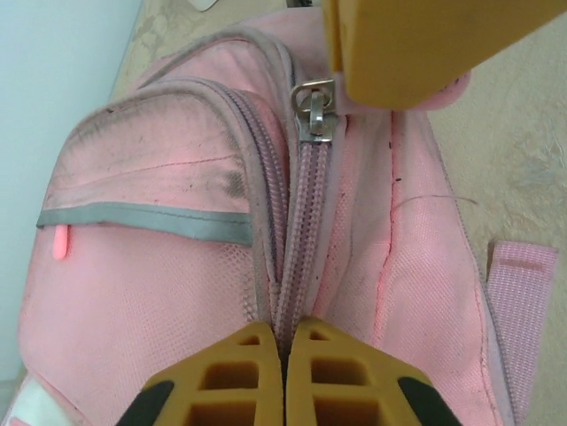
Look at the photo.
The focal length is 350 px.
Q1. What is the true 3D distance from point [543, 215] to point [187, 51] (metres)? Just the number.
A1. 0.189

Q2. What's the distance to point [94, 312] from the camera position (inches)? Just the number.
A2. 6.8

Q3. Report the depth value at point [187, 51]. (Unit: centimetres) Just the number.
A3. 15.5

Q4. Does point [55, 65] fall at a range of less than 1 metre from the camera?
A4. yes

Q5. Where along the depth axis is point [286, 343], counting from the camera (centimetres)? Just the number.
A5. 8.1

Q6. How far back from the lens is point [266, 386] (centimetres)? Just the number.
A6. 6.2

